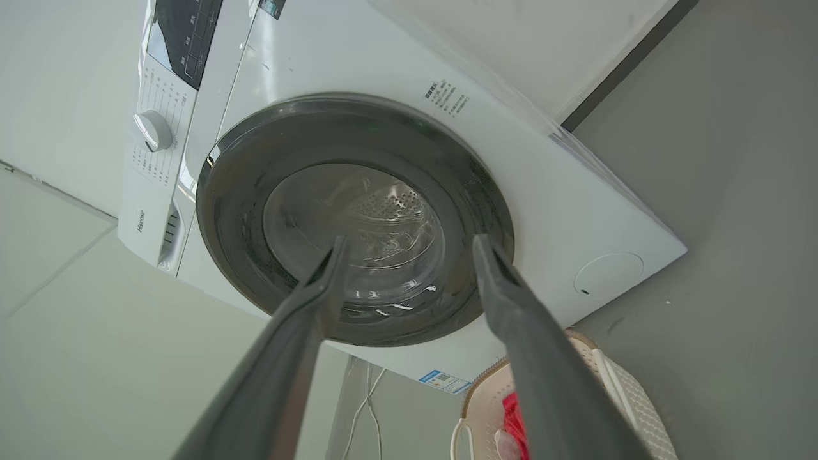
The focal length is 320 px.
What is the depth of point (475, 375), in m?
0.749
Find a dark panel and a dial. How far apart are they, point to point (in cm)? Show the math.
Dark panel: pixel (186, 34), depth: about 36.8 cm
Dial: pixel (154, 130), depth: about 42.7 cm
Offset in the image plane: about 12.9 cm
Depth offset = 42.7 - 36.8 = 5.9 cm
Straight-line distance = sqrt(offset in the image plane^2 + depth offset^2) = sqrt(12.9^2 + 5.9^2) = 14.2 cm
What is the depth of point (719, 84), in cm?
61.3
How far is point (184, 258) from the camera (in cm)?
57.9
